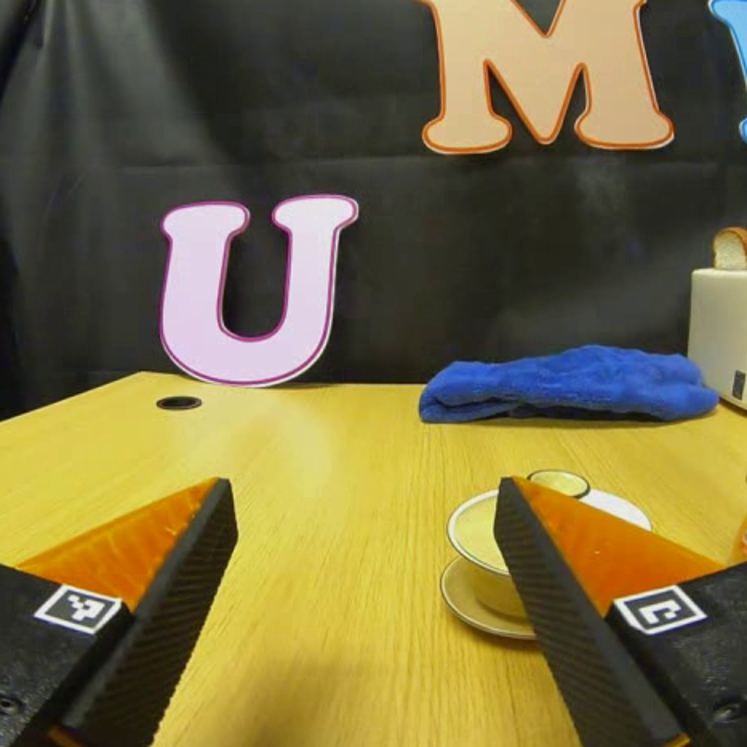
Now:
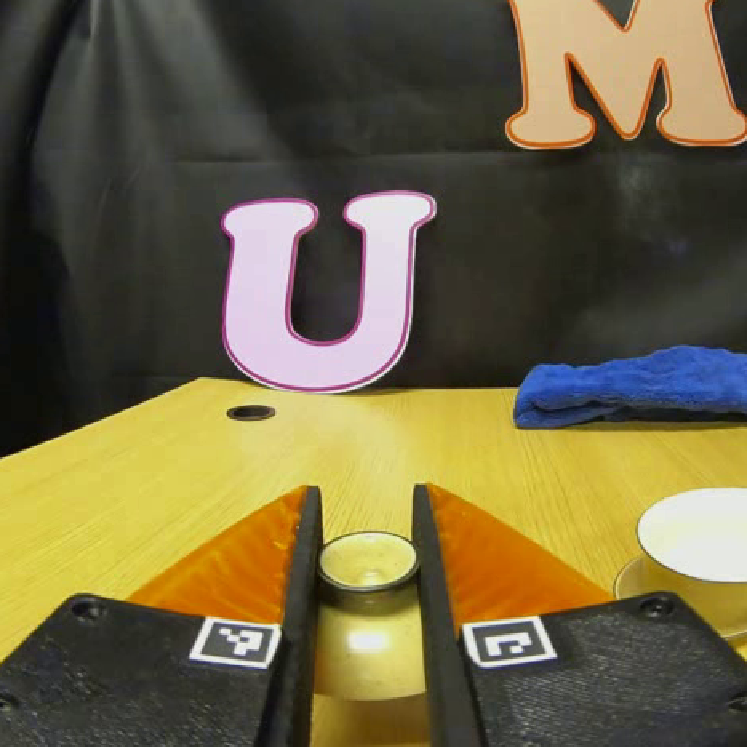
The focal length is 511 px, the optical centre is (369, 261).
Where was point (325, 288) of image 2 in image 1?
[255, 287]
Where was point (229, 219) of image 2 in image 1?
[168, 222]
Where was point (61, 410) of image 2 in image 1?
[14, 402]
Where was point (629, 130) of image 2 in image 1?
[546, 134]
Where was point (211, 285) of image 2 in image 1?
[150, 284]
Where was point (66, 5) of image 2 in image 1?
[22, 15]
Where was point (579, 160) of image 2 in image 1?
[498, 164]
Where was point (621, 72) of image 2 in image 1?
[540, 78]
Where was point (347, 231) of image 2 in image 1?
[276, 232]
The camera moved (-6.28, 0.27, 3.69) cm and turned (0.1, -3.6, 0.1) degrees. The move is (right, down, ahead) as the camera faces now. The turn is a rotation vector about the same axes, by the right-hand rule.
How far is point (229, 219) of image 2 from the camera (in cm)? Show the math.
Same point in image 1: (168, 222)
Lens distortion: too large to triangulate
Depth by eye ≈ 77.4 cm
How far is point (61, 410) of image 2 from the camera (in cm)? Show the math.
Same point in image 1: (14, 402)
Lens distortion: too large to triangulate
Depth by eye ≈ 70.4 cm
